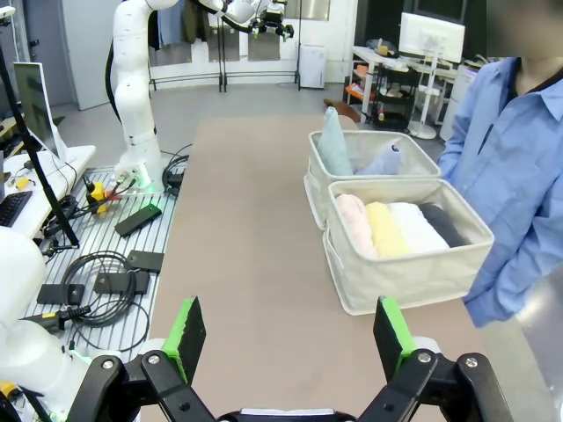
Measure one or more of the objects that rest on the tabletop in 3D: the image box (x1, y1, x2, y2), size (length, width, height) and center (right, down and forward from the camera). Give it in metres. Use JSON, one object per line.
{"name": "white fabric storage basket", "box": [323, 179, 494, 315], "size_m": [0.301, 0.233, 0.140], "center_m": [0.239, 0.058, 0.591]}

